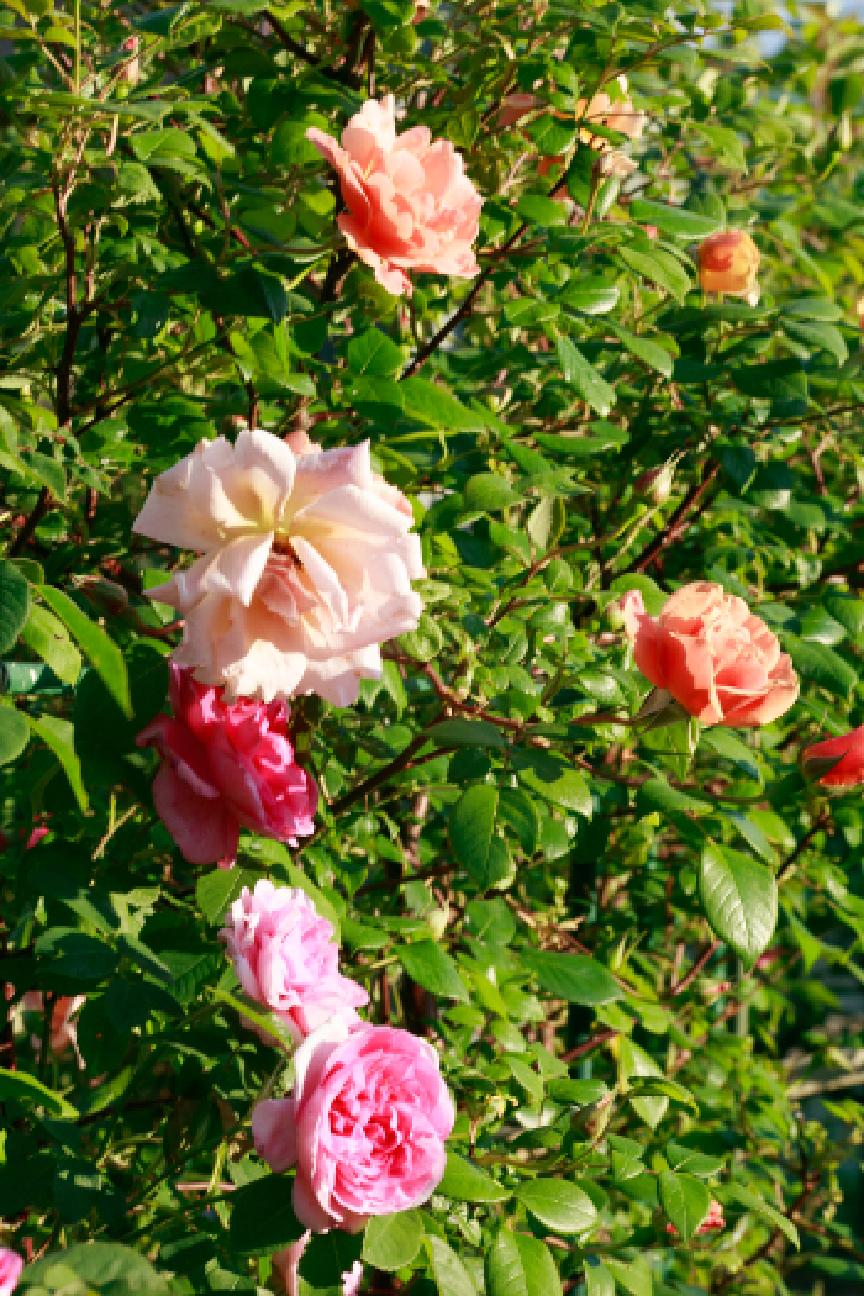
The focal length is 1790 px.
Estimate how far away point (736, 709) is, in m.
0.684
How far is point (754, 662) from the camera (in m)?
0.679
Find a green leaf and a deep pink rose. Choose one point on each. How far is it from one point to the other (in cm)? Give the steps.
Green leaf: pixel (92, 645), depth ≈ 55.8 cm
Deep pink rose: pixel (359, 1126), depth ≈ 60.2 cm
Difference in the image plane ≈ 18.1 cm
Depth difference = 60.2 − 55.8 = 4.4 cm
Distance = √(difference in the image plane² + depth difference²) = √(18.1² + 4.4²) = 18.6 cm
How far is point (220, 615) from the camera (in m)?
0.582
